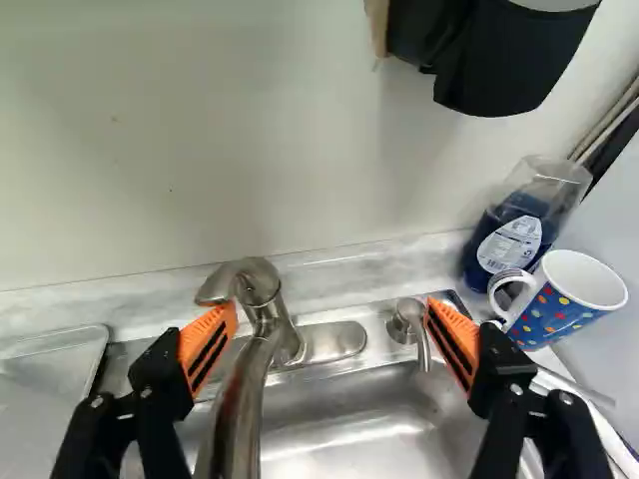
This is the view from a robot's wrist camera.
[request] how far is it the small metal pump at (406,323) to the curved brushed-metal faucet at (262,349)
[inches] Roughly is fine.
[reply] 9 inches
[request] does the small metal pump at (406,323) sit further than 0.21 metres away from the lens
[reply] yes
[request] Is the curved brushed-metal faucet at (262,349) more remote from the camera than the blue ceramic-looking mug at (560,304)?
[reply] no
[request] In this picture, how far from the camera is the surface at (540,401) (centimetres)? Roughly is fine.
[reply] 10 centimetres
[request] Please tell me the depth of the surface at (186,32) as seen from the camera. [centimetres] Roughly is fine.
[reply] 18 centimetres
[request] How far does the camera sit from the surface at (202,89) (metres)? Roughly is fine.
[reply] 0.21 metres
